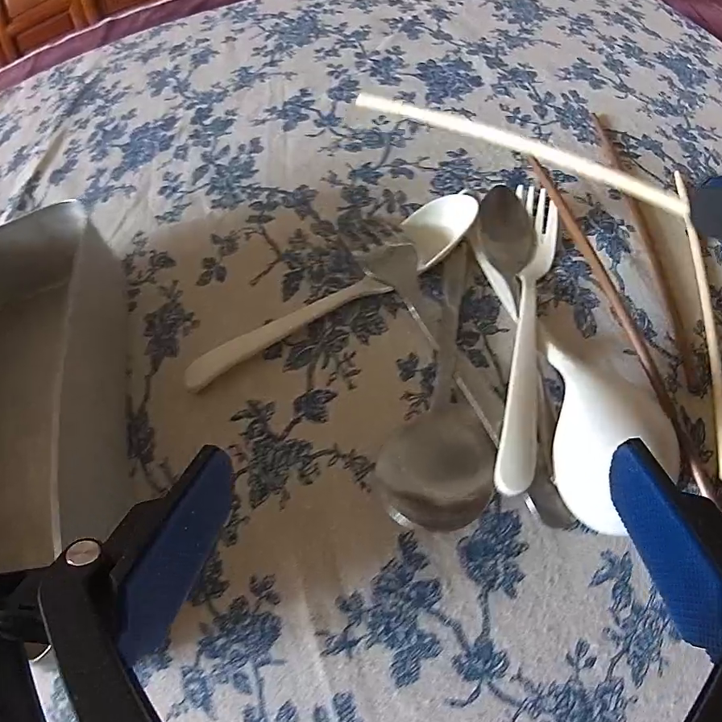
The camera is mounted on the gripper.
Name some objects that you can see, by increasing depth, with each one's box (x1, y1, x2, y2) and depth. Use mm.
1. white ceramic spoon: [475, 247, 680, 537], 167 mm
2. fork with white handle: [495, 186, 558, 496], 168 mm
3. metal spoon: [471, 205, 577, 529], 172 mm
4. metal spoon: [366, 248, 494, 531], 177 mm
5. metal spoon: [475, 186, 538, 496], 231 mm
6. white ceramic spoon: [185, 193, 479, 392], 235 mm
7. brown wooden chopstick: [528, 157, 722, 510], 248 mm
8. brown wooden chopstick: [592, 114, 696, 392], 254 mm

